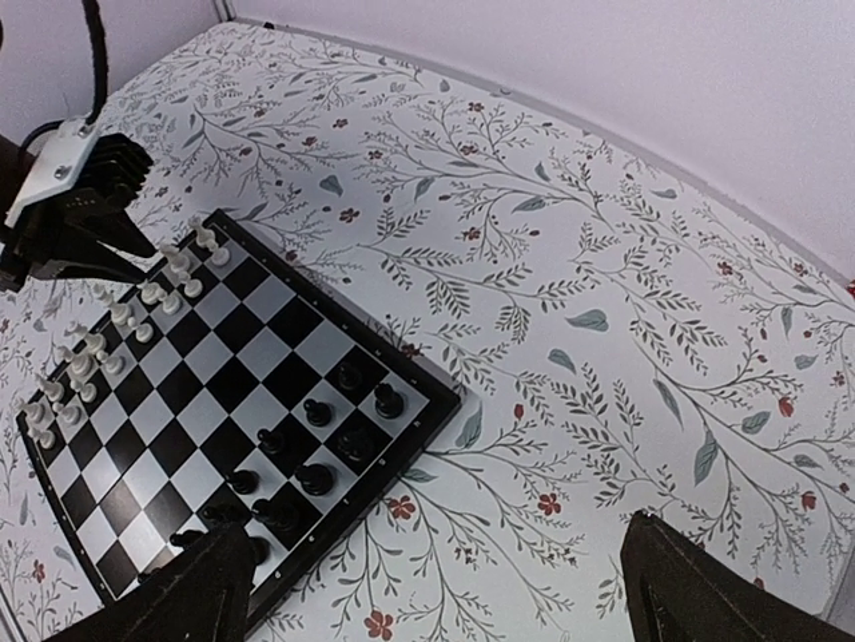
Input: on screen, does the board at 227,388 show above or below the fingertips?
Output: In the picture, the board at 227,388 is above the fingertips.
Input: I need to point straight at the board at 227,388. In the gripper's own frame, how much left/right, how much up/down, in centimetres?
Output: The gripper should go 13.9 centimetres to the left and 8.0 centimetres down.
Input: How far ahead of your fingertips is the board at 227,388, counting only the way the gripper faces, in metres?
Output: Something like 0.180 metres.
